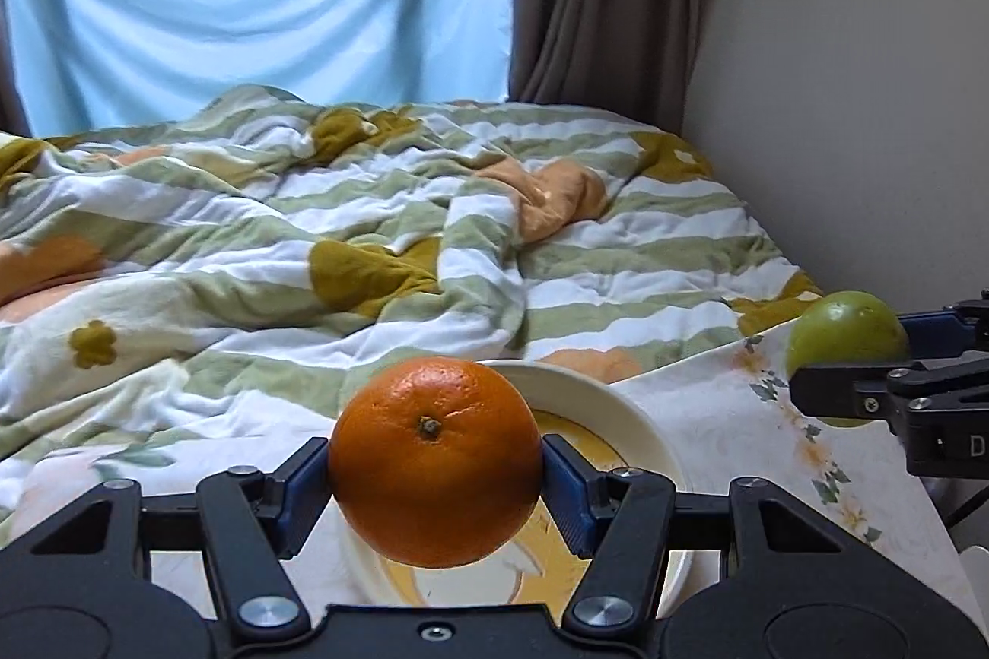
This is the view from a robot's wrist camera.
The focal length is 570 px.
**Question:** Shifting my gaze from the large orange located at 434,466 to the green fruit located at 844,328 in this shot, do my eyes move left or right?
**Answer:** right

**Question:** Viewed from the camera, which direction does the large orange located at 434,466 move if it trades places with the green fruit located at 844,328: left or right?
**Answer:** right

